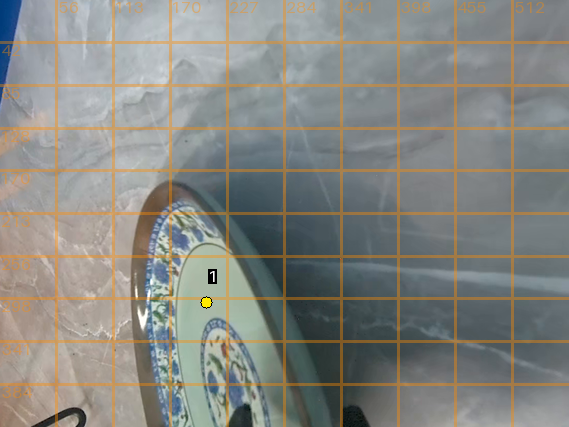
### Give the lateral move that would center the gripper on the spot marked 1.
left by 1.4 inches

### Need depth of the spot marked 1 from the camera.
5.2 inches

